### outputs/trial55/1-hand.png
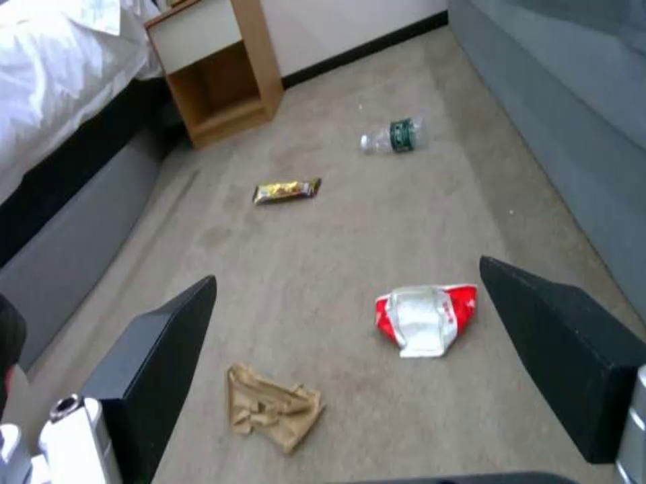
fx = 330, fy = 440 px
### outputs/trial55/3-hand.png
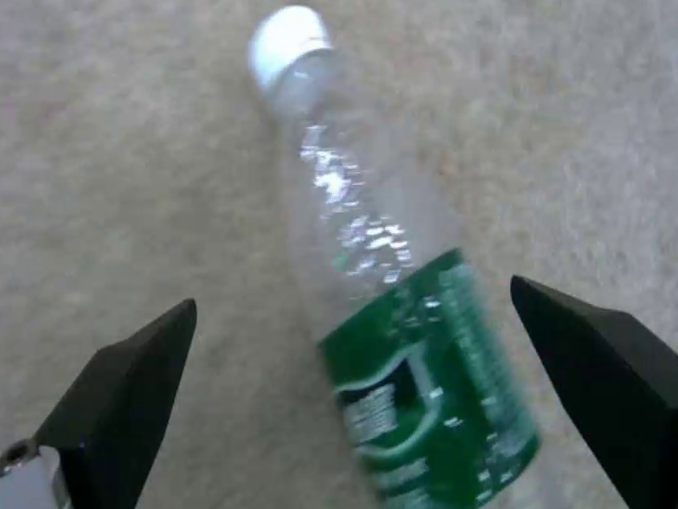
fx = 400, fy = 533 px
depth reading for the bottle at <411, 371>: 5 inches.
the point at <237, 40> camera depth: 7 inches.
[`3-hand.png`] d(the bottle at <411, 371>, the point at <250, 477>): 3 inches.
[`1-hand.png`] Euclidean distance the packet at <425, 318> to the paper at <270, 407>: 10 inches.
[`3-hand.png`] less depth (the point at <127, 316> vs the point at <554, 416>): The point at <127, 316>.
